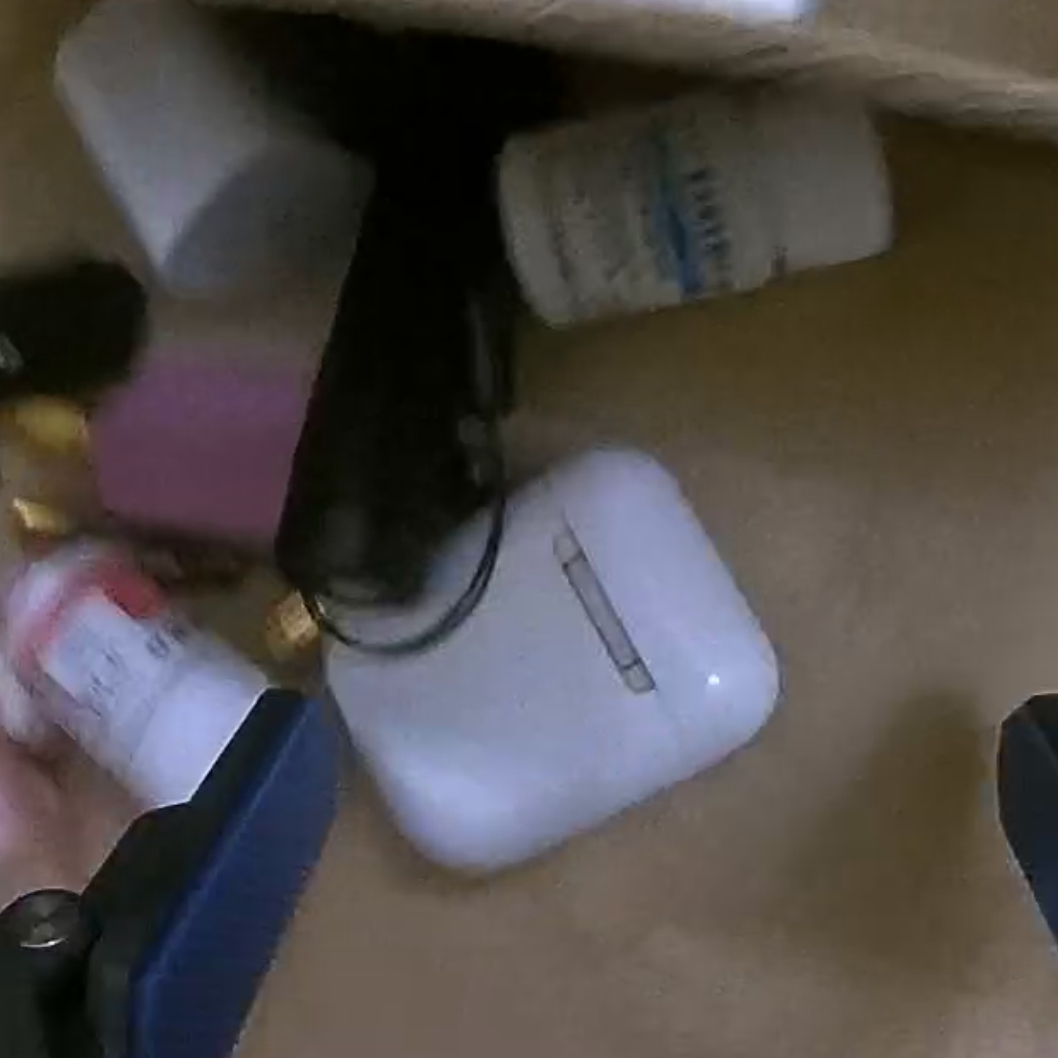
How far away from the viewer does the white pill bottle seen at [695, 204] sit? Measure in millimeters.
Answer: 126
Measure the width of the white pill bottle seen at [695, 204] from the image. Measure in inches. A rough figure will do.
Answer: 1
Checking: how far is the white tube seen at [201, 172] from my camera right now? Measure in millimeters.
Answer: 121
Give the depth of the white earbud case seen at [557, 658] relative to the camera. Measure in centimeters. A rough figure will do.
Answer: 12
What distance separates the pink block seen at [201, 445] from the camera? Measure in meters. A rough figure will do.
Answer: 0.13
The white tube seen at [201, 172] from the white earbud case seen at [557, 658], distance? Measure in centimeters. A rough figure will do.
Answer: 8
